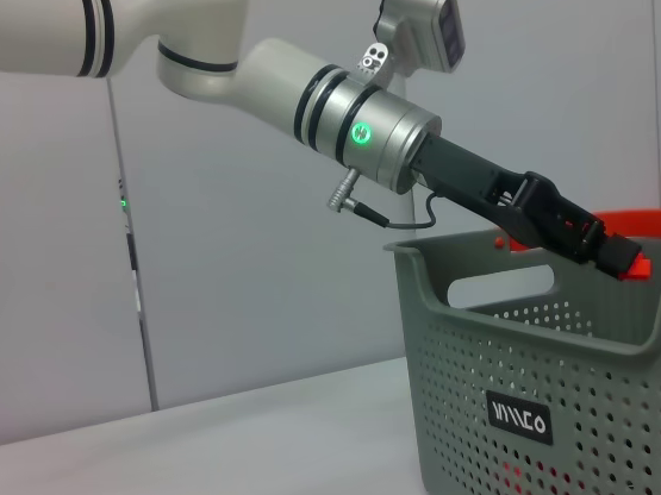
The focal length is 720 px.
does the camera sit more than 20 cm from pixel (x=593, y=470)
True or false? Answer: true
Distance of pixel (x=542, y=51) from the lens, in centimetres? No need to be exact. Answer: The depth is 75 cm.
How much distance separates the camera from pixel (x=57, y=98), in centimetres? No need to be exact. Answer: It's 82 cm away.
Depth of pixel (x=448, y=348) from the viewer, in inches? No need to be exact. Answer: Somewhere near 19 in.
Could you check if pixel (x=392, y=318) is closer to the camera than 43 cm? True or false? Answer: false
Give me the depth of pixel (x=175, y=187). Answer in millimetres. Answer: Approximately 873 mm.
